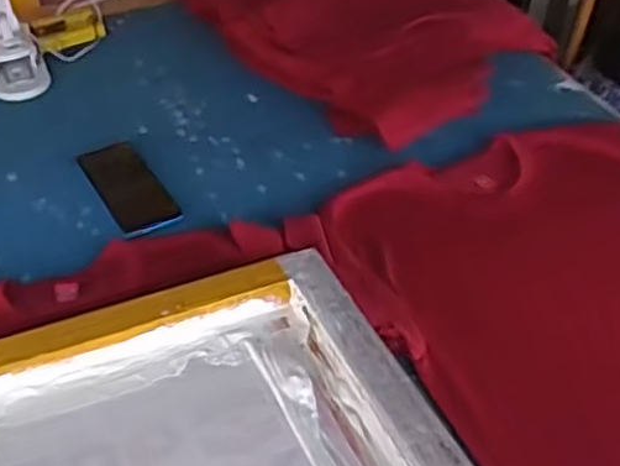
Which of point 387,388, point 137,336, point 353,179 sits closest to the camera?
point 387,388

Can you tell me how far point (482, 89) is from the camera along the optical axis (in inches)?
43.75

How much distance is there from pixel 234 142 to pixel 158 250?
0.241 metres

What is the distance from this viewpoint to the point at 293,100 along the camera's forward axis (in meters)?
1.121

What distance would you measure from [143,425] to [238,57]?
0.630m

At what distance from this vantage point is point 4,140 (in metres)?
1.040

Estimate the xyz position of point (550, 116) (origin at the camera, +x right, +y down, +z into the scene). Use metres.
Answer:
(0.312, -0.151, 1.115)

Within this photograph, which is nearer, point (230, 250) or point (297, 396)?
point (297, 396)

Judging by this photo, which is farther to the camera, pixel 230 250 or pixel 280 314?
pixel 230 250

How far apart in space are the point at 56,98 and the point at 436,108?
518 mm

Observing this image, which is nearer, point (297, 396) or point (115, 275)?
point (297, 396)

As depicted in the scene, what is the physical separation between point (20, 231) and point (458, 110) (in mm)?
565

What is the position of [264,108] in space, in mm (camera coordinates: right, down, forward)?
(-63, -168, 1111)

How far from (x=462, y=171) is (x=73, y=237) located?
1.550 ft

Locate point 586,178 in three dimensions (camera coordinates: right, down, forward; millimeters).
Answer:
(327, -64, 1018)

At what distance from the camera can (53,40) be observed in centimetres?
119.3

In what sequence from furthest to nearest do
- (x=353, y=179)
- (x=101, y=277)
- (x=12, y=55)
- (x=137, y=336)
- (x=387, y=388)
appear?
(x=12, y=55) > (x=353, y=179) > (x=101, y=277) > (x=137, y=336) > (x=387, y=388)

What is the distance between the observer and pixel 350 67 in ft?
3.497

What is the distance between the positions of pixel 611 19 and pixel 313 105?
1.207 metres

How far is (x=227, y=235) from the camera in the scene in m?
0.894

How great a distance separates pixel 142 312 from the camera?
0.767 m

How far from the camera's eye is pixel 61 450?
0.668 meters

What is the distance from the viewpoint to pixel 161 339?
75.6 cm
